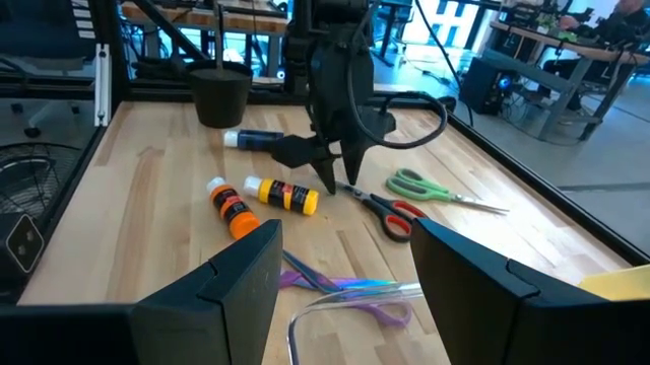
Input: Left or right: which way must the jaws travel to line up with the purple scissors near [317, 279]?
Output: left
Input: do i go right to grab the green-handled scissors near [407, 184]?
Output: yes
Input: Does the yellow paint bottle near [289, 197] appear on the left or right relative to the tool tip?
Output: left
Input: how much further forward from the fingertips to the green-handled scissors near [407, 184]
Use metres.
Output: 0.405 m
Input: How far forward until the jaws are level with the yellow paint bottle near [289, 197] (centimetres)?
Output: 30.3 cm
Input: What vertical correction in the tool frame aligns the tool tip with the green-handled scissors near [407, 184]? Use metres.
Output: down: 0.138 m
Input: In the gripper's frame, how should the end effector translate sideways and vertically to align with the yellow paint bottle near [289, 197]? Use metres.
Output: left: 0.056 m, down: 0.117 m
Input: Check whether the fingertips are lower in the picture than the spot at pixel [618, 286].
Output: no
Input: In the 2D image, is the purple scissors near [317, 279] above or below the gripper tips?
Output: below
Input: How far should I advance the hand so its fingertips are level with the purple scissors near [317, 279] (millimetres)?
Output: 202 mm
